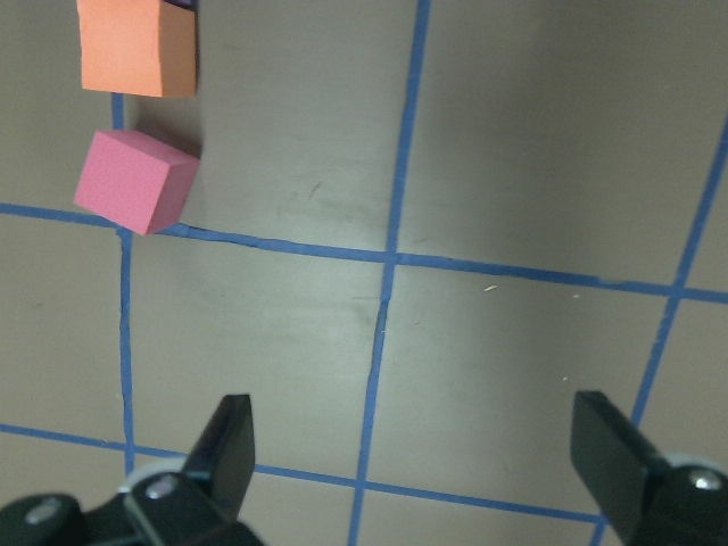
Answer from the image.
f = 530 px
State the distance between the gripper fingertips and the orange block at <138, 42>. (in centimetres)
Roughly 32.5 cm.

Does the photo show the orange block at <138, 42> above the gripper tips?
Yes.

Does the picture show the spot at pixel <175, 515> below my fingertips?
Yes.

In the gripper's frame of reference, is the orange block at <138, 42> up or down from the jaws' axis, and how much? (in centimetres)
Up 14.8 cm.

